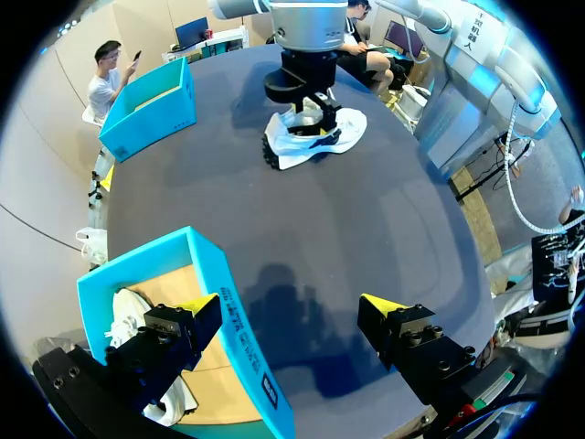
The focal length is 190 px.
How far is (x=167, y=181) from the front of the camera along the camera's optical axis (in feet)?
1.332

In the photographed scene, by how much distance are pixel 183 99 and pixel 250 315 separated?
21.77 inches

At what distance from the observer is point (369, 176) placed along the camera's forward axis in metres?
0.428

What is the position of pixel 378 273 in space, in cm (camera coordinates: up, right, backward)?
(-10.0, 17.6, -35.0)

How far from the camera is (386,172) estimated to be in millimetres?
437

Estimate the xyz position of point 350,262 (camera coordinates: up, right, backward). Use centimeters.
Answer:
(-7.6, 11.5, -35.7)

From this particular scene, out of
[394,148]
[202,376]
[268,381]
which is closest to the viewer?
[268,381]

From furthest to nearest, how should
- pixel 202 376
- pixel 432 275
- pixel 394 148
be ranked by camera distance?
pixel 394 148 → pixel 432 275 → pixel 202 376

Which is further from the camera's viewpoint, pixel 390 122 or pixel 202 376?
pixel 390 122

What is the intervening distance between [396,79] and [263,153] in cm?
262.7

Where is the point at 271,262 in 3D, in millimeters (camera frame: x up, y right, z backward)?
(-71, -37, -352)

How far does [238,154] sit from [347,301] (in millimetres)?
406

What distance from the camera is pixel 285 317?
0.317 metres

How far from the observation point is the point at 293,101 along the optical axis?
0.254 meters

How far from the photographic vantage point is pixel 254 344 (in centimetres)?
27.8

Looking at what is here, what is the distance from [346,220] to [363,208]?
5.0cm

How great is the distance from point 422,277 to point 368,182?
256mm

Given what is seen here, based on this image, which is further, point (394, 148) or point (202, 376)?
point (394, 148)

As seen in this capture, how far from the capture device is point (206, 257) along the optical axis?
0.791 feet

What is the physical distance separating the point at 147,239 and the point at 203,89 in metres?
0.590

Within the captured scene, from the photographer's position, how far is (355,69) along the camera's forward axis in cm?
102.5

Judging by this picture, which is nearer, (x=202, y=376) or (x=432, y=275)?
(x=202, y=376)

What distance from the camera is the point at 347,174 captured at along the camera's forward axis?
427mm
